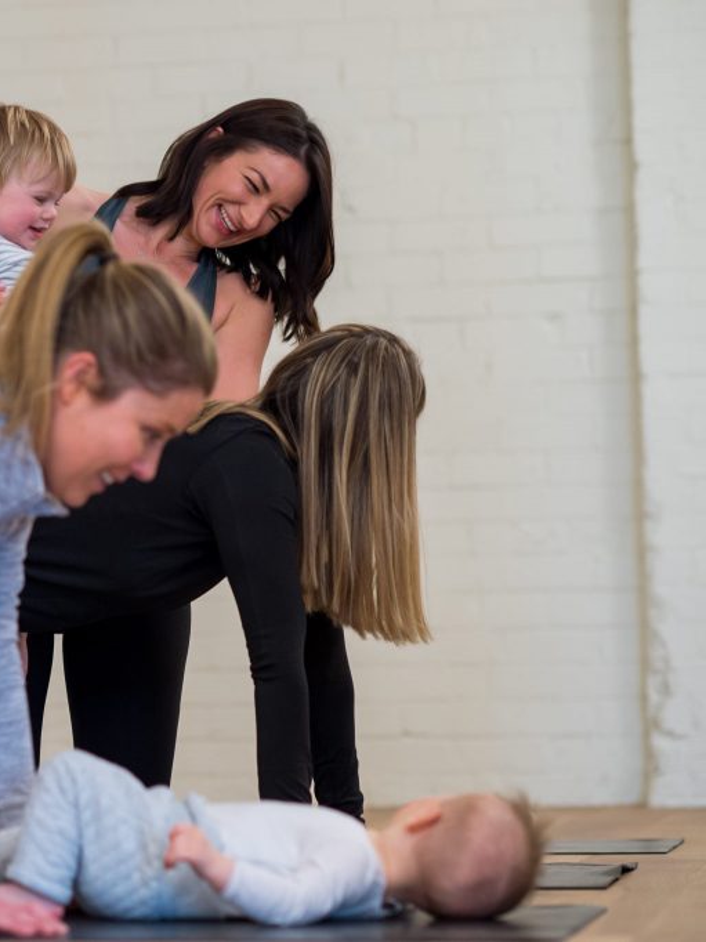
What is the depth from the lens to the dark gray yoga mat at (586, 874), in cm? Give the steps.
Opposite edges: (540, 870), (635, 870)
Physical size parallel to the image plane ≈ 15.3 cm
Apparent size = 635 − 540 = 95 px
Focal length ≈ 3370 px
Depth = focal length × physical size / apparent size = 3370 × 15.3 / 95 = 542.7 cm
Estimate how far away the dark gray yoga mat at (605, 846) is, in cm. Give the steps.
Opposite edges: (547, 846), (680, 846)
Physical size parallel to the image plane ≈ 26.2 cm
Apparent size = 680 − 547 = 133 px
Depth = focal length × physical size / apparent size = 3370 × 26.2 / 133 = 663.9 cm
